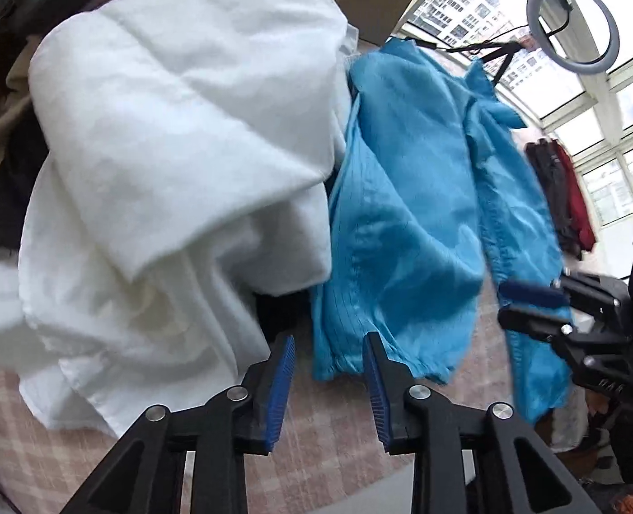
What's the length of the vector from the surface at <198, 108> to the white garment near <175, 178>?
Between the surface at <198, 108> and the white garment near <175, 178>, the distance is 3.0 centimeters.

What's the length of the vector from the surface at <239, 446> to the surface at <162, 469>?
Between the surface at <239, 446> and the surface at <162, 469>, the distance is 2.4 centimeters.

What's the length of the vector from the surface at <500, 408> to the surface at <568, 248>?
Between the surface at <500, 408> and the surface at <568, 248>, the distance is 68.0 centimeters.

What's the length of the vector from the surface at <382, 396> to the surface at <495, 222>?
Between the surface at <382, 396> and the surface at <495, 222>, the distance is 29.3 centimeters.

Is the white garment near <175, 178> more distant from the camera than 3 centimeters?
Yes

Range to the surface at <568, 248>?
The surface at <568, 248> is at a depth of 45.8 centimeters.

